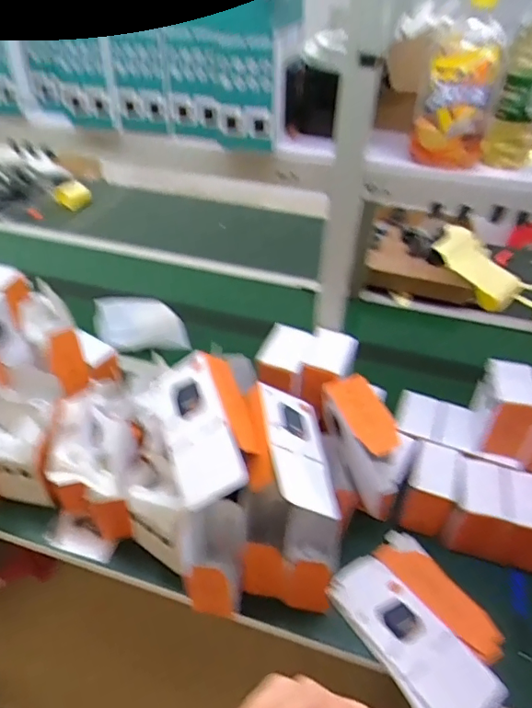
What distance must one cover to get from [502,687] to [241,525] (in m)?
0.383

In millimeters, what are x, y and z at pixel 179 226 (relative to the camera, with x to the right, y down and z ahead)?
(-249, -368, 1484)

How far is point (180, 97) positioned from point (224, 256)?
0.761m

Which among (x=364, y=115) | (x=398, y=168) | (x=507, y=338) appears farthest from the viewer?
(x=507, y=338)

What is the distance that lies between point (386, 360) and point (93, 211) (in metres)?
0.975

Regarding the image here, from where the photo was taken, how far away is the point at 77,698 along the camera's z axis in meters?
1.328

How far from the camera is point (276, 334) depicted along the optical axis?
87.1 cm

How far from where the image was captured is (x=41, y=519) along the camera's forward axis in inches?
32.64

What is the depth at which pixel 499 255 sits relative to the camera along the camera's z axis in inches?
54.77

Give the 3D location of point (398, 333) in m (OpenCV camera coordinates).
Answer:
(0.334, -0.053, 1.315)

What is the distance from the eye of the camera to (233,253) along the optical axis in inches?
58.25

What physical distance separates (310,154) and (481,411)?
480 mm

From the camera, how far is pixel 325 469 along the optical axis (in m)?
0.697

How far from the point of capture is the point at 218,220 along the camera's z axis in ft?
4.770

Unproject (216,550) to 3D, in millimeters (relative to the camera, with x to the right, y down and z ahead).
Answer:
(-65, 259, 682)

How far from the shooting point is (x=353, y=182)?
712 millimetres

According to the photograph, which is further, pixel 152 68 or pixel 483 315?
pixel 483 315

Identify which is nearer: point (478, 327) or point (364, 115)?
point (364, 115)

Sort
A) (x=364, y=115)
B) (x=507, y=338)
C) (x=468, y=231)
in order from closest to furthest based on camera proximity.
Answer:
(x=364, y=115) < (x=507, y=338) < (x=468, y=231)

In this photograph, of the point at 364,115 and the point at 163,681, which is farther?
the point at 163,681

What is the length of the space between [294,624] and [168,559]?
200 millimetres

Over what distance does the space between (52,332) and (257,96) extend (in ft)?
1.490

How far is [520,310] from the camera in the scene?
125.3 centimetres
